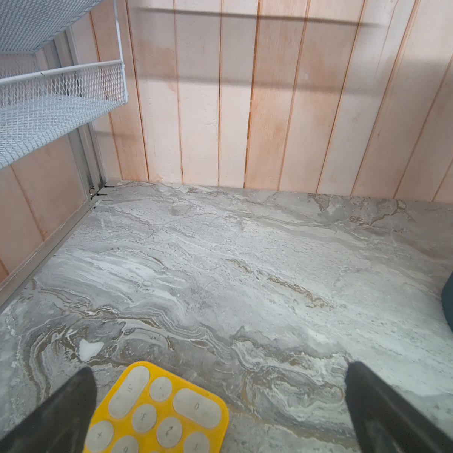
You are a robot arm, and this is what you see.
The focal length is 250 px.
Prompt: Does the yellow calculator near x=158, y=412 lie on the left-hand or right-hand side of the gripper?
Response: left

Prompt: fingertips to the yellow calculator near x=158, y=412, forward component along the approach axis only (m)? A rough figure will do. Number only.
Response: 0.04

